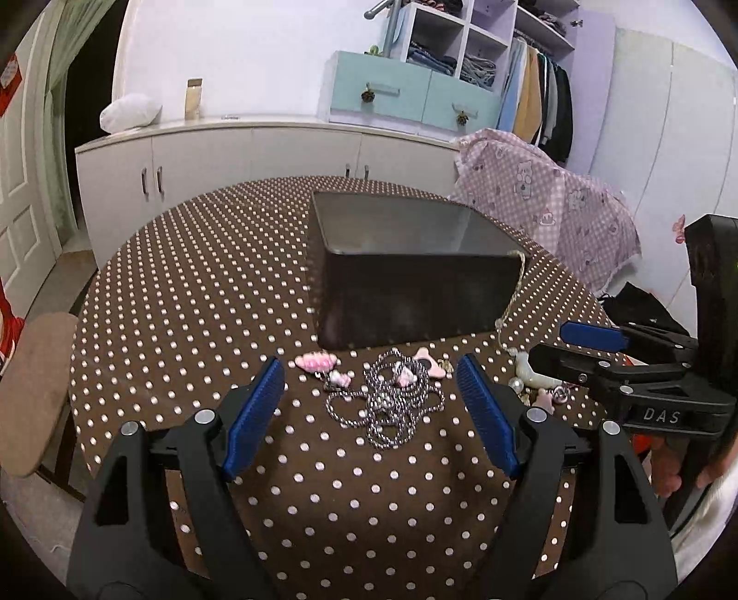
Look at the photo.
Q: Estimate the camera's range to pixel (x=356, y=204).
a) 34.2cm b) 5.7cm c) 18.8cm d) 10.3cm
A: c
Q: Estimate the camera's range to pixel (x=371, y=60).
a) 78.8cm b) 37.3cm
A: a
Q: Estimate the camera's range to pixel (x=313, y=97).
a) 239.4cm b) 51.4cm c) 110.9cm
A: c
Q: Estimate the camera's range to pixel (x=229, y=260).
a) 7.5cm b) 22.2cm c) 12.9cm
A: b
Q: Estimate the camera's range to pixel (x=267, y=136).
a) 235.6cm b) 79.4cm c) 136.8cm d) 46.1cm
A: b
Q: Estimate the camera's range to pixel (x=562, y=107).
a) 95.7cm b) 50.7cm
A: a
